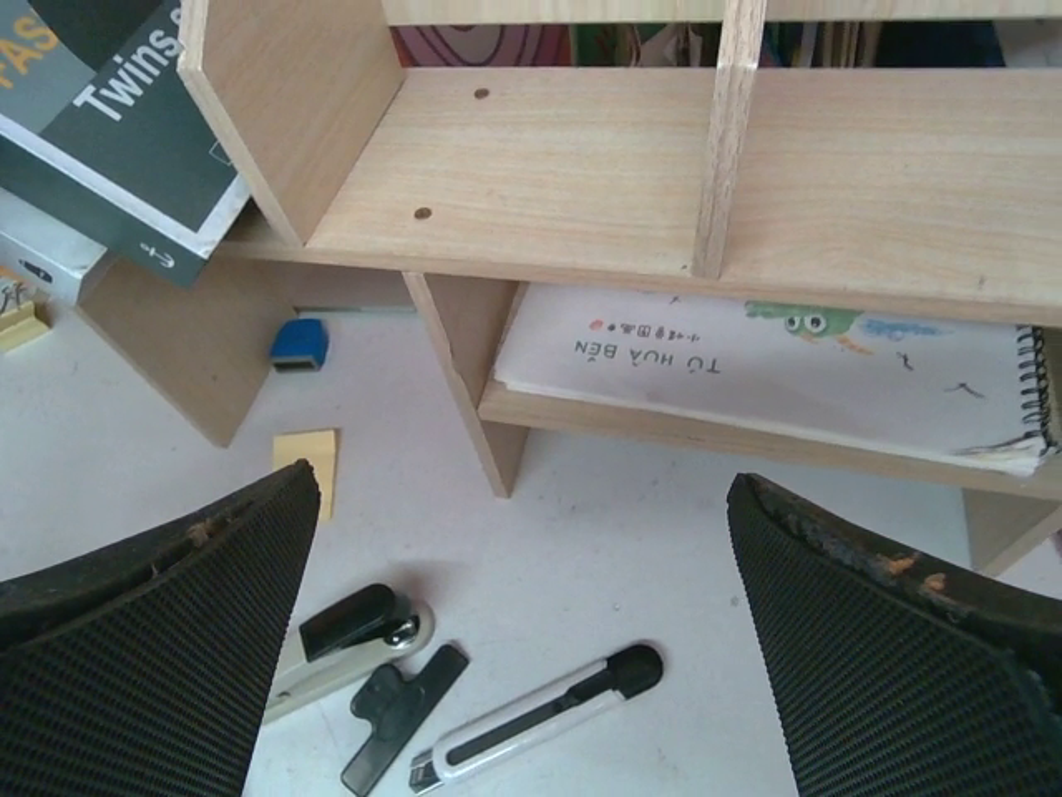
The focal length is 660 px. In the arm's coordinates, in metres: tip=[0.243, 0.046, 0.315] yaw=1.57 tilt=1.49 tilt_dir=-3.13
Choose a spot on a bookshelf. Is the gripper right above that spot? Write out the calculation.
Bookshelf: at (890, 190)
Where the gripper would land: (597, 719)
Gap right in the image ~ 0.143 m
Gap up in the image ~ 0.159 m
Image right, in the arm's axes = (cos(yaw), sin(yaw)) = (cos(1.57), sin(1.57)) = (0.001, 1.000)
Image up, in the arm's axes = (-sin(yaw), cos(yaw)) = (-1.000, 0.001)
Move = gap right * image right + gap up * image up = 0.143 * (0.001, 1.000) + 0.159 * (-1.000, 0.001) = (-0.159, 0.143) m
Target = tip + move = (0.243, 0.046) + (-0.159, 0.143) = (0.084, 0.189) m
Distance to move = sqrt((-0.159)**2 + 0.143**2) = 0.214 m
Lined up (within 0.02 m)? 0.214 >= 0.02, so no
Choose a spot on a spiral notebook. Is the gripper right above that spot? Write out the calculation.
Spiral notebook: at (941, 391)
Where the gripper would land: (597, 719)
Gap right in the image ~ 0.191 m
Gap up in the image ~ 0.129 m
Image right, in the arm's axes = (cos(yaw), sin(yaw)) = (cos(1.57), sin(1.57)) = (0.001, 1.000)
Image up, in the arm's axes = (-sin(yaw), cos(yaw)) = (-1.000, 0.001)
Move = gap right * image right + gap up * image up = 0.191 * (0.001, 1.000) + 0.129 * (-1.000, 0.001) = (-0.129, 0.191) m
Target = tip + move = (0.243, 0.046) + (-0.129, 0.191) = (0.114, 0.237) m
Distance to move = sqrt((-0.129)**2 + 0.191**2) = 0.230 m
Lined up (within 0.02 m)? 0.230 >= 0.02, so no
